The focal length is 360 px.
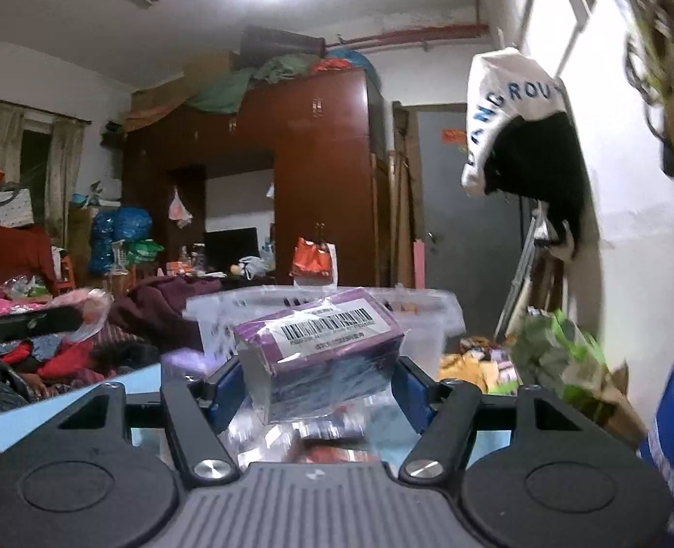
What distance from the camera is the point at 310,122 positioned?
2.606m

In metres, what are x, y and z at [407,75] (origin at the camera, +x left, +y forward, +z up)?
(-0.651, 2.875, 1.796)

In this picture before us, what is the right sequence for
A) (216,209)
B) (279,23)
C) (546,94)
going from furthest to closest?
(216,209) → (279,23) → (546,94)

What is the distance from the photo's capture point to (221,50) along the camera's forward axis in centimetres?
291.2

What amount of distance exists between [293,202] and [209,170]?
114.3 cm

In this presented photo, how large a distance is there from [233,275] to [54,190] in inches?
90.14

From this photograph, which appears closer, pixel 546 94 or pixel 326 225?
pixel 546 94

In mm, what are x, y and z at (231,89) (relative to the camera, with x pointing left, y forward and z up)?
(914, 2790, 1639)

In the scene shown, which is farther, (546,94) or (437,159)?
(437,159)

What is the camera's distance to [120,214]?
2.951m

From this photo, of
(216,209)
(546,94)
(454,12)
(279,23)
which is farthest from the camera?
(216,209)

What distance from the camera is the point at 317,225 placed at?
2.647m

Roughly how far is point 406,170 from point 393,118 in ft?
1.727

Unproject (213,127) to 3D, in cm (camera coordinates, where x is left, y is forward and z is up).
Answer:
(109.1, 290.8, 131.5)

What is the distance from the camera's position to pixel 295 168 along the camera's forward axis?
267.6 centimetres

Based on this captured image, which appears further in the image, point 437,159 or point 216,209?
point 216,209

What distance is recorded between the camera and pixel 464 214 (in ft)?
8.588

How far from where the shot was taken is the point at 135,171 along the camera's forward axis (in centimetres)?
328.1

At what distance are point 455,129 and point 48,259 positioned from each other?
12.292ft

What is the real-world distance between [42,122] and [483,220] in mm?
4439

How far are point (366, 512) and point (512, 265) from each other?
9.273ft

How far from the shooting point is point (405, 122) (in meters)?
2.882

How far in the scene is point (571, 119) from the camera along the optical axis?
1093mm
